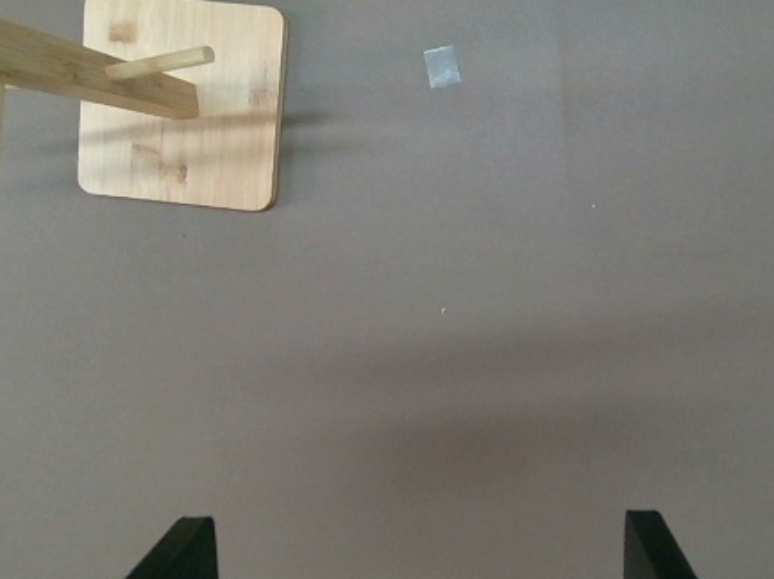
Q: If the gripper moves 200 mm in the direction it points, is it still short of the small pale scrap at pixel (440, 63), or not? Answer yes or no.
A: Yes
Q: How far do you have to raise or lower the gripper, in its own frame, to point straight at the small pale scrap at pixel (440, 63)?
A: Up: 190 mm
